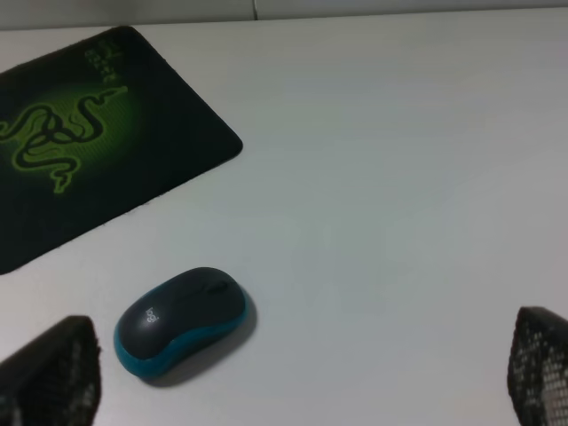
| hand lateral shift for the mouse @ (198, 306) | left by 6.3 centimetres |
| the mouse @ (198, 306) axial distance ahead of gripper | 22.7 centimetres |
